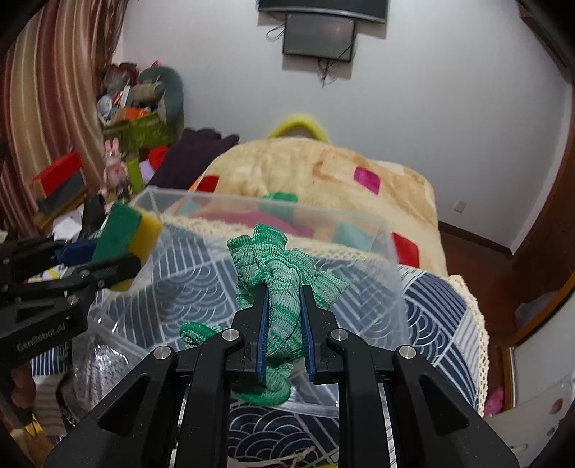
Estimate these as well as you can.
What distance separates the crumpled green knit cloth at (x=276, y=266) from the camera? 120 mm
Tell me the distance between the crumpled green knit cloth at (x=276, y=266) and the bin at (x=359, y=230). 118 mm
More than 340 mm between the camera and the bin at (x=359, y=230)? Write 1 for yes and 0 for no. 0
Camera-to-point at (x=314, y=412) range? 124 mm
The sponge at (x=125, y=234) or the point at (x=226, y=347), which one's closer? the point at (x=226, y=347)
Am I right that the point at (x=433, y=161) is closer to the camera than the point at (x=279, y=337), or not? Write 1 for yes and 0 for no. 0
